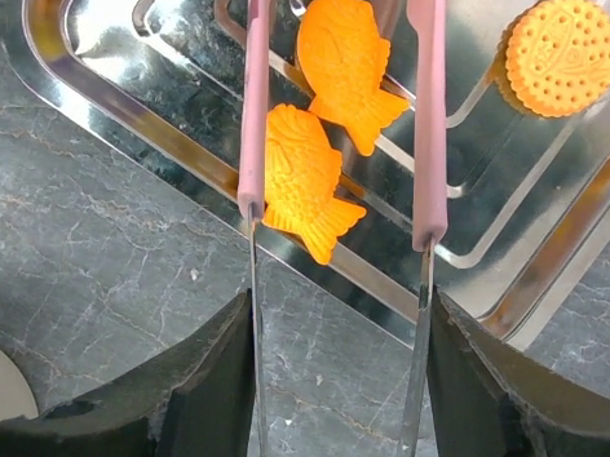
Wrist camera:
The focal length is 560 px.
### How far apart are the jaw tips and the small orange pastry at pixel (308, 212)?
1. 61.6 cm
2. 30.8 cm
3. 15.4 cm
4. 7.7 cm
4

